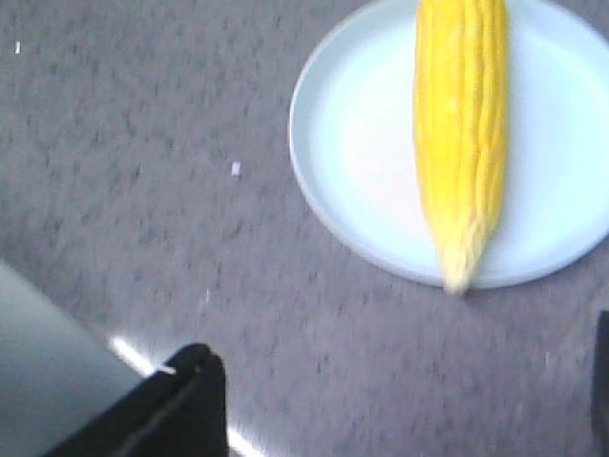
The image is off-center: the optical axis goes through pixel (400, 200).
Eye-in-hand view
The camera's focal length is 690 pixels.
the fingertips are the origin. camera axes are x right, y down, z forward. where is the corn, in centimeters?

(2.5, -6.8, 21.1)

